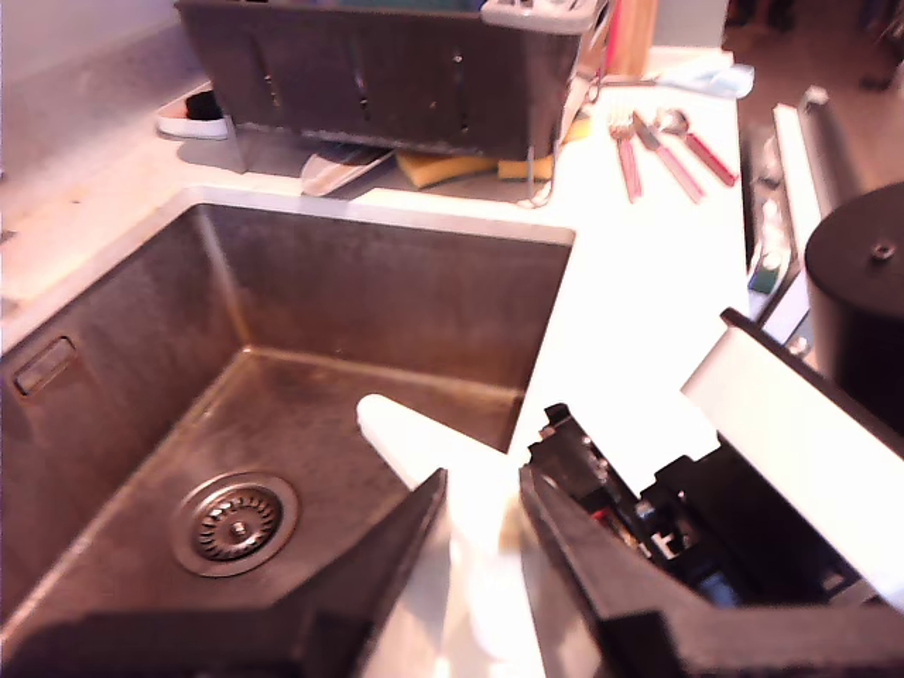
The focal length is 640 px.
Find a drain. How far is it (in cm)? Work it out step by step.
Location: (233, 523)
Edge pixels: (173, 524), (294, 524)
Size in the image = 294 - 173 = 121 px
Physical size ≈ 11.2 cm
Depth = focal length * physical size / size in the image = 640 * 11.2 / 121 = 59.2 cm
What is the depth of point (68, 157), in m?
0.647
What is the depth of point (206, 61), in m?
0.574
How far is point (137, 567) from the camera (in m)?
0.560
